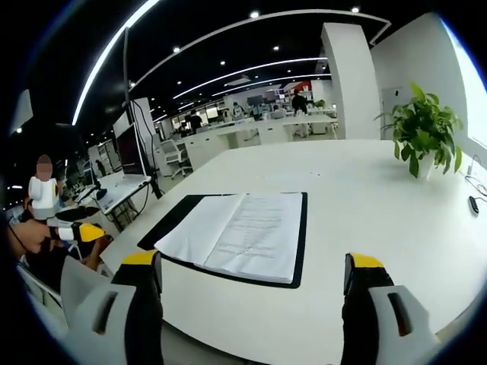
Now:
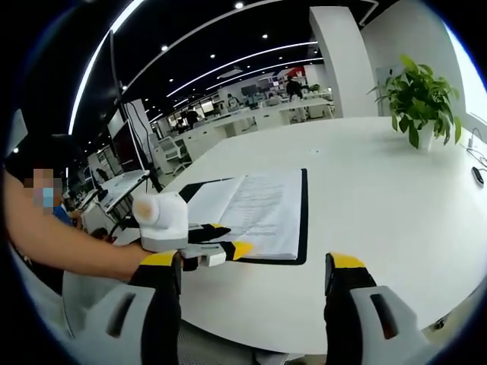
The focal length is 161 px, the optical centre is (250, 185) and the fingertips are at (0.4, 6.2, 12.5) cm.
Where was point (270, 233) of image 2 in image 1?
[268, 256]
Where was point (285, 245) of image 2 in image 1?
[281, 269]
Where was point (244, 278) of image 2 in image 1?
[240, 296]
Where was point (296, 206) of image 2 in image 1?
[294, 230]
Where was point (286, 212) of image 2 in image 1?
[284, 236]
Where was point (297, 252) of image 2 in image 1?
[292, 277]
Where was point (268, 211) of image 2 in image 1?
[266, 233]
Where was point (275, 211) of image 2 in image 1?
[273, 234]
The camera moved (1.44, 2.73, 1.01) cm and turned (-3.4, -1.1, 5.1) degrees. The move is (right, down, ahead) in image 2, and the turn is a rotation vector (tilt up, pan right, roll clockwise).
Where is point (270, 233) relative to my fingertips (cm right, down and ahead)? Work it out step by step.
In image 1: (268, 256)
Lens distortion: too large to triangulate
Estimated depth: about 28.6 cm
Right of the camera: about 3.8 cm
Down from the camera: about 8.9 cm
From the fingertips = (right, down, depth) - fingertips = (3.8, 8.9, 28.6) - (0.4, 6.2, 12.5) = (3.4, 2.7, 16.1) cm
Would the fingertips close on that exact spot? no
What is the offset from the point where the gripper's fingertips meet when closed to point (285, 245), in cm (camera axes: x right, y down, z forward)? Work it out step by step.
In image 1: (281, 269)
Lens distortion: too large to triangulate
Estimated depth: about 25.3 cm
Right of the camera: about 6.0 cm
Down from the camera: about 10.1 cm
From the fingertips = (right, down, depth) - fingertips = (6.0, 10.1, 25.3) - (0.4, 6.2, 12.5) = (5.6, 3.9, 12.8) cm
Would the fingertips close on that exact spot? no
